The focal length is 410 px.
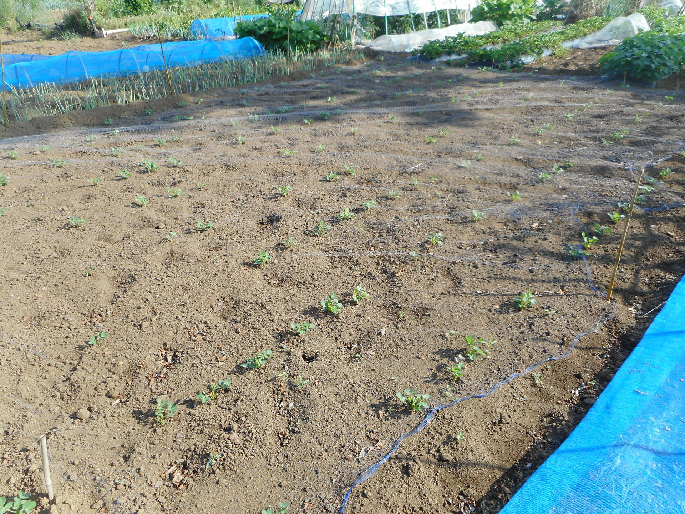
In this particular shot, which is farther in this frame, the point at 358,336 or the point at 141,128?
the point at 141,128

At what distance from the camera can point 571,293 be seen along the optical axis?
2592 millimetres

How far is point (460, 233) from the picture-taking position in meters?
3.19

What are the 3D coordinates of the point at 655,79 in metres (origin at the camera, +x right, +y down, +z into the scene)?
(4.93, -2.79, 6.51)

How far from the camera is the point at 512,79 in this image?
24.4ft

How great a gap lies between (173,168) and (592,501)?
13.9 feet

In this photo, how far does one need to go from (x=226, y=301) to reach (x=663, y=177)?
13.3ft

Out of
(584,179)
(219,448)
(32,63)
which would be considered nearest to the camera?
(219,448)

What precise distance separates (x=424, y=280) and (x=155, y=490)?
1.86 m

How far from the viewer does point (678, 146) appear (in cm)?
441

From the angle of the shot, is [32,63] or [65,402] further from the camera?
[32,63]

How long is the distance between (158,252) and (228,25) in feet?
43.5

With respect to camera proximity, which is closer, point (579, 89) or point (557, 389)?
point (557, 389)

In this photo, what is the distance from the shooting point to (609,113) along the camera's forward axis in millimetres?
5398

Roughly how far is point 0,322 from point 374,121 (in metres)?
4.48

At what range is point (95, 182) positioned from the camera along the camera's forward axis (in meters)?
3.90

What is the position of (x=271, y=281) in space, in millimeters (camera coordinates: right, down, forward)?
(-474, 166, 2768)

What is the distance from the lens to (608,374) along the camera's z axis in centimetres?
212

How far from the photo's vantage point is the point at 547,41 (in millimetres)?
8461

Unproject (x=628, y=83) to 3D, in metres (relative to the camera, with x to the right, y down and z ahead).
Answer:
(4.65, -2.83, 6.73)

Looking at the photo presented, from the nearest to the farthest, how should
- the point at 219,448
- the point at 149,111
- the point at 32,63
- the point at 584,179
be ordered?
the point at 219,448 → the point at 584,179 → the point at 149,111 → the point at 32,63

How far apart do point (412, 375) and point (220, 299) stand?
129 centimetres

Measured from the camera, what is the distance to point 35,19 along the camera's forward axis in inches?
649
